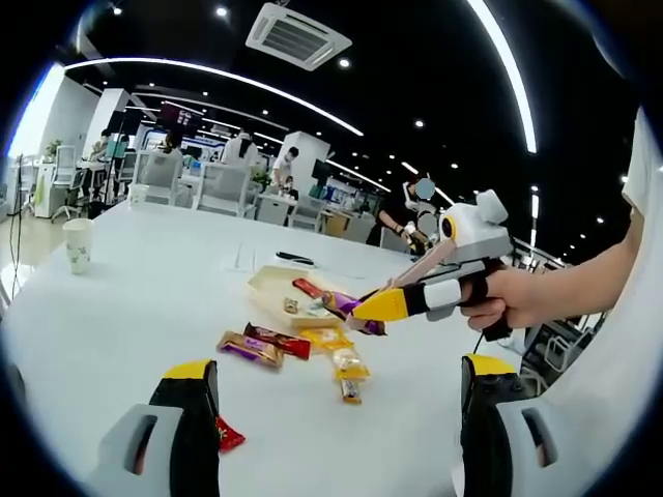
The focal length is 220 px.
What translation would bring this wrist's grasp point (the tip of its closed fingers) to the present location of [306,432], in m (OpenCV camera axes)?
(-0.028, 0.125, 0.044)

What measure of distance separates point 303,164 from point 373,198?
6.316 ft

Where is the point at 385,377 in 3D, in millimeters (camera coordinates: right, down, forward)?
(76, 181, 292)

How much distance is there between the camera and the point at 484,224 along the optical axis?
7.49 inches

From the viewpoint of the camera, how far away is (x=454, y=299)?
0.553 ft

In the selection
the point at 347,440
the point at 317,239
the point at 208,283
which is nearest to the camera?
the point at 347,440

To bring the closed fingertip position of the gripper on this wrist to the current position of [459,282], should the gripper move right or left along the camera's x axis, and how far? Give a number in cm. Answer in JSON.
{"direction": "right", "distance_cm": 11.3}

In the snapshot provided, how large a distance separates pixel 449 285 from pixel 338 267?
593mm

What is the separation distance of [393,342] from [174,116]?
2885mm

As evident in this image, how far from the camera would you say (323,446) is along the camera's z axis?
0.156 metres

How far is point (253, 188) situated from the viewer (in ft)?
8.191

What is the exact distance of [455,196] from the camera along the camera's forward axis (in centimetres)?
493.6

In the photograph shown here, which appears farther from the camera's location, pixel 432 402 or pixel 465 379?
pixel 432 402

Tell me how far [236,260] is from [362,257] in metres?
0.649

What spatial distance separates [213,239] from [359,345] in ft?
1.692

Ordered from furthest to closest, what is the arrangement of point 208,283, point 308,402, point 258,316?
point 208,283 > point 258,316 > point 308,402

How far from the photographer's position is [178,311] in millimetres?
260

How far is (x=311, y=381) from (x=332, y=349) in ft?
0.239

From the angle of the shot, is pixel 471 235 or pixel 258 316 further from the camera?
pixel 258 316

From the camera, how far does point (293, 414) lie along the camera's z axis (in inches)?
7.33

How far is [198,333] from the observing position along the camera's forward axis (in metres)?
0.240

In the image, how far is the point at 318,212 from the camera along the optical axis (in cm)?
329.7

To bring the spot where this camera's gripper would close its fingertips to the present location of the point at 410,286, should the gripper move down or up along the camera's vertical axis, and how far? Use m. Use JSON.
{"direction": "up", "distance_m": 0.026}

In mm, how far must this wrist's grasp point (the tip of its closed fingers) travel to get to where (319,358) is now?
194

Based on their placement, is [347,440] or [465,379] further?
[347,440]

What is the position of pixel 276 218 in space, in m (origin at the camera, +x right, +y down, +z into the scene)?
(-0.818, -0.534, 2.888)

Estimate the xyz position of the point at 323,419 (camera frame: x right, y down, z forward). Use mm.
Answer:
(-13, 176, 191)
